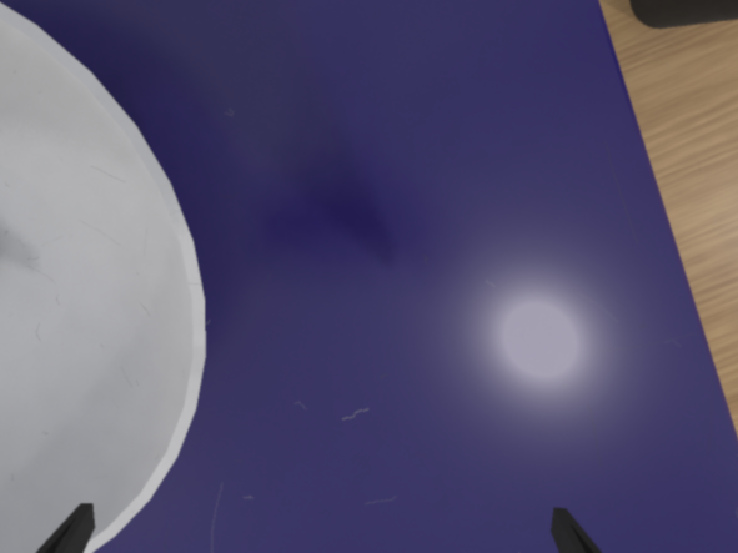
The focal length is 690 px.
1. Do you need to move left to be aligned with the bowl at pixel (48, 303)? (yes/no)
Yes.
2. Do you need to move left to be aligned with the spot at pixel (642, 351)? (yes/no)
No.
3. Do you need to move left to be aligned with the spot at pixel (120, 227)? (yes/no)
Yes.
